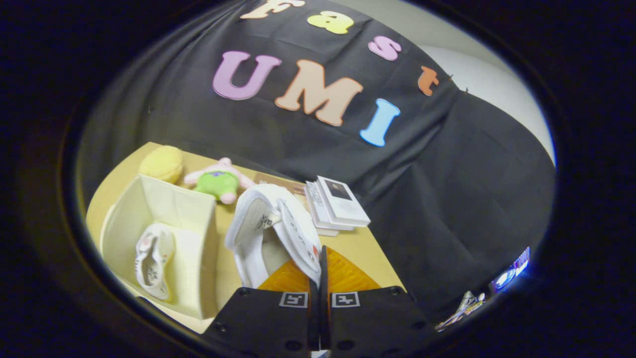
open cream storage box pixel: x=196, y=219
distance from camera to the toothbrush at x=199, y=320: toothbrush not found
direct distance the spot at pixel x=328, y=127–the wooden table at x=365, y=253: 0.664m
